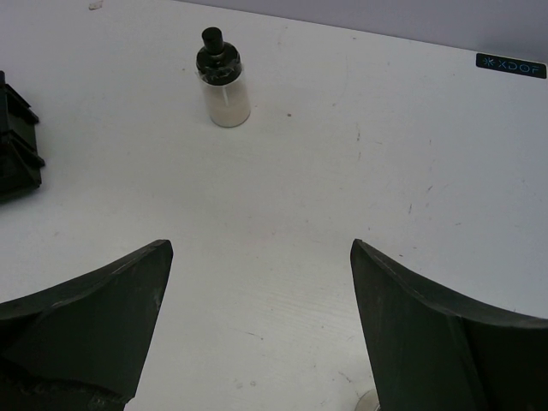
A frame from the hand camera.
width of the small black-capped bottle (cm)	5.8
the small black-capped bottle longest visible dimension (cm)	14.1
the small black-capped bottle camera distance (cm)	42.4
